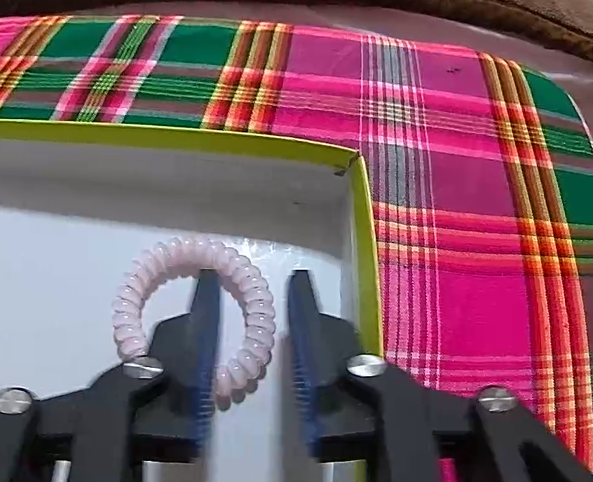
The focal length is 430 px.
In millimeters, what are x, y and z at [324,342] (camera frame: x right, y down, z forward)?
(7, 23, 97)

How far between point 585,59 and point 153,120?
569 millimetres

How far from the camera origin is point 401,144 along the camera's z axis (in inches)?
7.35

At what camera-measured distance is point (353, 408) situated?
0.081 m

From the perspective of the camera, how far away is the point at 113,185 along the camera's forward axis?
15.2cm

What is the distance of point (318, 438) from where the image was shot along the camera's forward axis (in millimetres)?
74

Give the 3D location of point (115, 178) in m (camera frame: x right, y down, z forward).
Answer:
(-0.068, -0.022, 0.150)

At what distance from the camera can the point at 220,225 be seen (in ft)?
0.513

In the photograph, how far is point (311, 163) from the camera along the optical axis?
0.474 feet

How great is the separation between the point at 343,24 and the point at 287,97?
1.037 ft

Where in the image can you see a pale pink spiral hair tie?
(259, 310)

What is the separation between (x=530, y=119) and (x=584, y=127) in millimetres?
43

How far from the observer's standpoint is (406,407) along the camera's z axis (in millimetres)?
75

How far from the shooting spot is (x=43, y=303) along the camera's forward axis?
13.4cm

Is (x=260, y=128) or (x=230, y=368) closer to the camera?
(x=230, y=368)

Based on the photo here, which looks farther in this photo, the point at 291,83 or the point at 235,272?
the point at 291,83

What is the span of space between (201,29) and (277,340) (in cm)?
17.8

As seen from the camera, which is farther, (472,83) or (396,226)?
(472,83)
